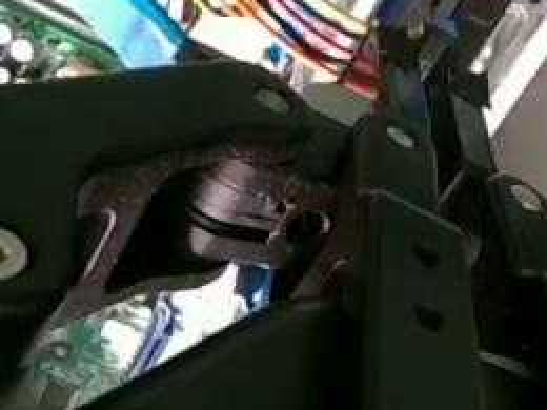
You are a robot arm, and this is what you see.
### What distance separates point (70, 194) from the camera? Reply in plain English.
From the lens, point (70, 194) is about 0.082 meters away.

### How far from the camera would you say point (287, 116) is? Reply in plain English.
From where the picture was taken, point (287, 116) is about 0.110 meters away.

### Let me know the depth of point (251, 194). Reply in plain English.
The z-distance from the camera to point (251, 194) is 0.109 meters.

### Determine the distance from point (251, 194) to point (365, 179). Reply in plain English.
The segment joining point (251, 194) and point (365, 179) has a length of 0.015 meters.

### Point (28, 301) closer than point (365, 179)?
Yes.

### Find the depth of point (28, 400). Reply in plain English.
In this image, the depth of point (28, 400) is roughly 0.076 meters.

